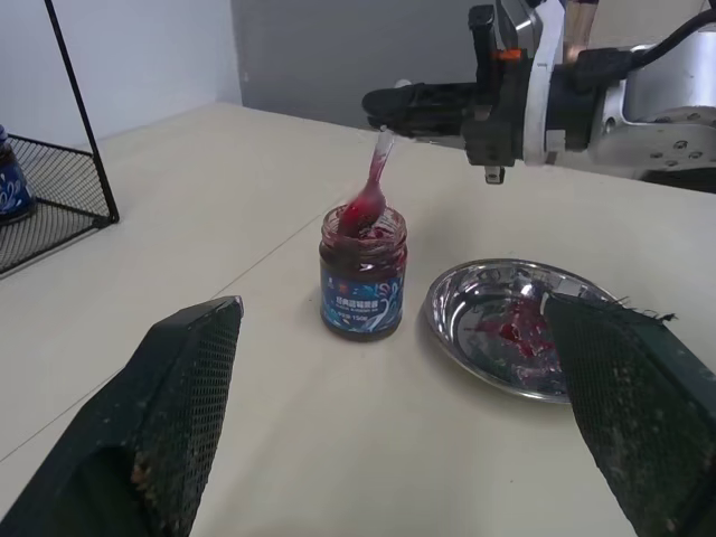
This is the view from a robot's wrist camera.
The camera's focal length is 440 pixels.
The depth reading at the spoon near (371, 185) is 27.4 centimeters.
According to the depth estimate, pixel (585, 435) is 8.5 centimeters from the camera.
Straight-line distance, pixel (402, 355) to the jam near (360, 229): 8.9 centimeters.
